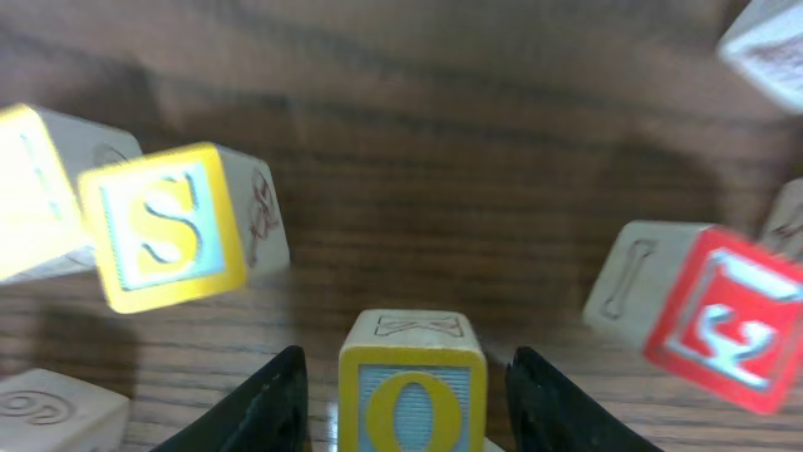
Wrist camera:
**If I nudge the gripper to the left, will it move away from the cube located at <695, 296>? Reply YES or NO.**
YES.

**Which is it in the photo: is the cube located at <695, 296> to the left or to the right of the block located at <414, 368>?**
Right.

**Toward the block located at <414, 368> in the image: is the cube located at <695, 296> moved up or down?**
Down.

